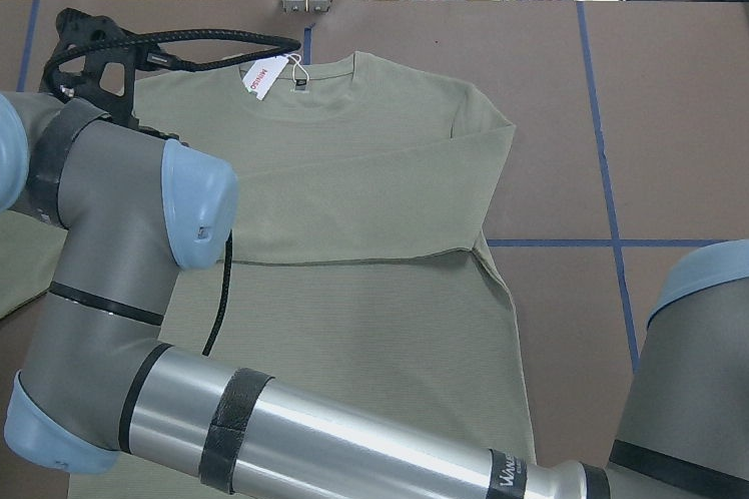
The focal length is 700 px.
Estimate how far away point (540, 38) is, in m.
1.023
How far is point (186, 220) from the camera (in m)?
0.432
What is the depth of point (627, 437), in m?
0.418
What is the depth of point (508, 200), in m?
0.927
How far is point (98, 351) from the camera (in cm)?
42.9
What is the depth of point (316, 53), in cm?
101.0
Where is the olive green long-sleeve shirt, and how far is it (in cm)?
(362, 256), 88.8 cm
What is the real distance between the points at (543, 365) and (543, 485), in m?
0.465
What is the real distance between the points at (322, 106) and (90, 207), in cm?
59.9
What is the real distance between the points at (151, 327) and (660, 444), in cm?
31.2
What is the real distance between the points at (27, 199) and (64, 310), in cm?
7.7
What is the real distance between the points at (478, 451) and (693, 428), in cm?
11.7
